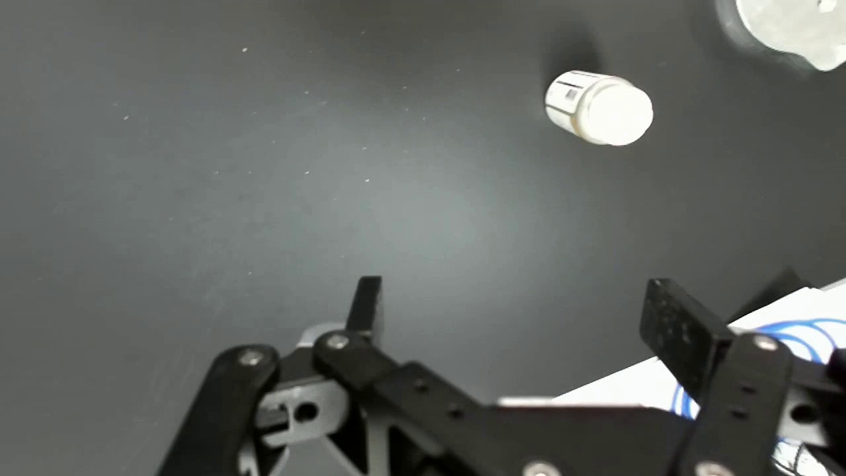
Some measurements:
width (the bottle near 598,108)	2.1 in
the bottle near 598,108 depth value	13.9 in
